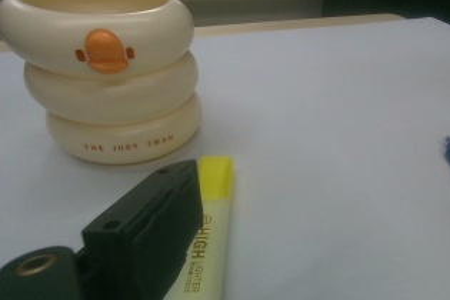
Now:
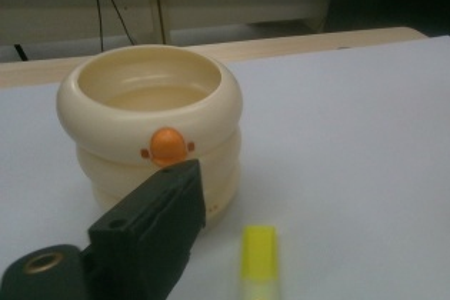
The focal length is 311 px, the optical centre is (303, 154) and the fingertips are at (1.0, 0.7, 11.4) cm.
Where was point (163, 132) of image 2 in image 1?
[98, 33]
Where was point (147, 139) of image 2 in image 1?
[82, 39]
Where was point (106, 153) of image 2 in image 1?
[43, 59]
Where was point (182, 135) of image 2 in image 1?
[119, 38]
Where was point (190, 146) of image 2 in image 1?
[129, 53]
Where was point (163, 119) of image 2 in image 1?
[99, 21]
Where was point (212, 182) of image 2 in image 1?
[164, 107]
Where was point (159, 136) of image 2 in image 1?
[94, 37]
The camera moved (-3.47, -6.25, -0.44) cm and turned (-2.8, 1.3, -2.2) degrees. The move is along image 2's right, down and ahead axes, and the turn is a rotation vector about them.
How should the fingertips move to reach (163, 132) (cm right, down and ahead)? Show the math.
Same point in image 1: (98, 33)
Lens distortion: small
Corrected for the turn = (98, 33) rotated by (2.8, -1.3, 2.2) degrees = (88, 5)
Disparity in y = 5 - 132 = -127 px
Pixels from centre = 5 - 154 = -149 px
Depth = (focal length * move down - pixels from centre * move ahead) / disparity = (311 * (-6.25) - (-149) * (-0.44)) / (-127) = (-1943.75 - 65.56) / (-127) = -2009.31 / (-127) = 15.8 cm
Right of the camera = (x - centre x) * depth / focal length = (163 - 303) * 15.8 / 311 = -7.1 cm
Down from the camera = (y - centre y) * depth / focal length = (132 - 154) * 15.8 / 311 = -1.1 cm
Offset = (right, down, depth) - fingertips = (-7.1, -1.1, 15.8) - (1.0, 0.7, 11.4) = (-8.1, -1.8, 4.4) cm
Would closing now pinch that exact spot? no
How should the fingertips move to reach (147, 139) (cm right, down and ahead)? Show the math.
Same point in image 1: (82, 39)
Lens distortion: small
Corrected for the turn = (82, 39) rotated by (2.8, -1.3, 2.2) degrees = (72, 10)
Disparity in y = 10 - 139 = -129 px
Pixels from centre = 10 - 154 = -144 px
Depth = (focal length * move down - pixels from centre * move ahead) / disparity = (311 * (-6.25) - (-144) * (-0.44)) / (-129) = (-1943.75 - 63.36) / (-129) = -2007.11 / (-129) = 15.6 cm
Right of the camera = (x - centre x) * depth / focal length = (147 - 303) * 15.6 / 311 = -7.8 cm
Down from the camera = (y - centre y) * depth / focal length = (139 - 154) * 15.6 / 311 = -0.8 cm
Offset = (right, down, depth) - fingertips = (-7.8, -0.8, 15.6) - (1.0, 0.7, 11.4) = (-8.8, -1.5, 4.2) cm
Would closing now pinch that exact spot? no
